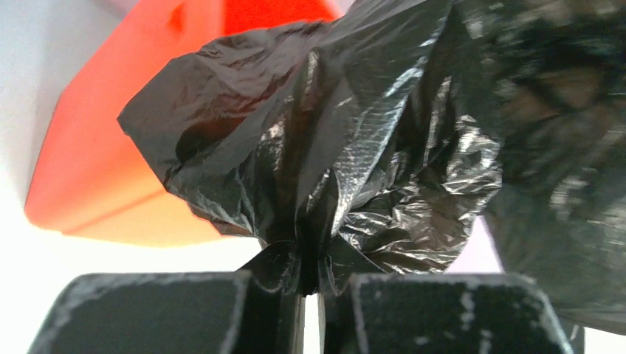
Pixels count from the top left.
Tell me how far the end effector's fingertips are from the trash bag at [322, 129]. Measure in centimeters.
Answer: 5.6
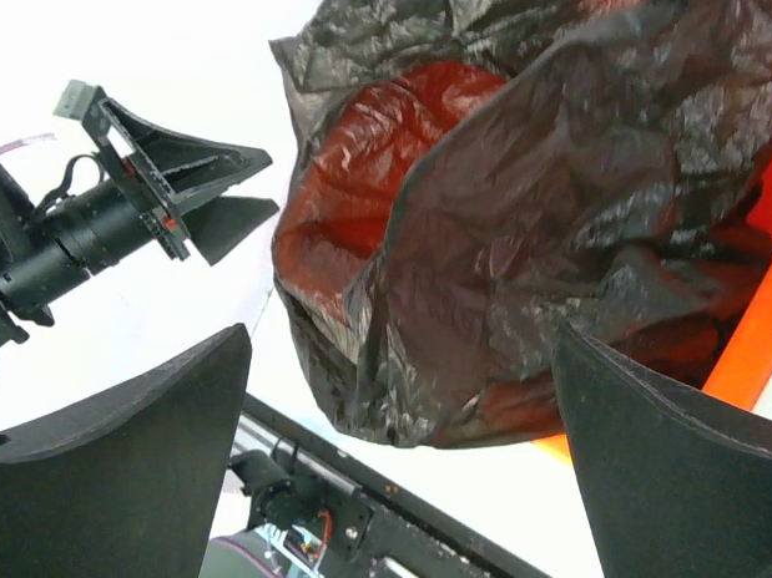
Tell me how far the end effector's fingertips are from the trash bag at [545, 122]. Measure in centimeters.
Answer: 9.5
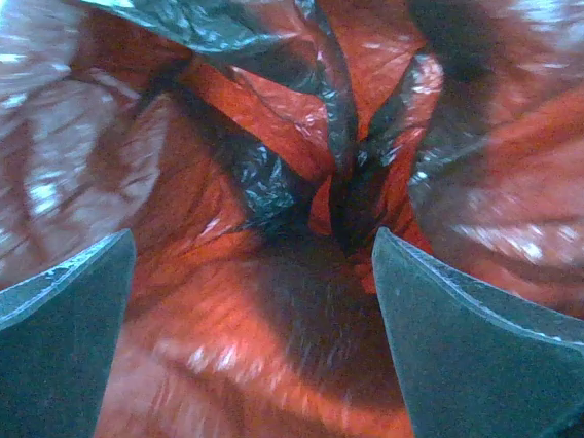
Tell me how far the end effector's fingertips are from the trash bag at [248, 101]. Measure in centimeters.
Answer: 16.0
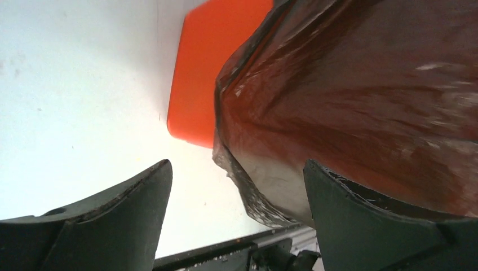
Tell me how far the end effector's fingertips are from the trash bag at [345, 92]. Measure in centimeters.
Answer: 9.3
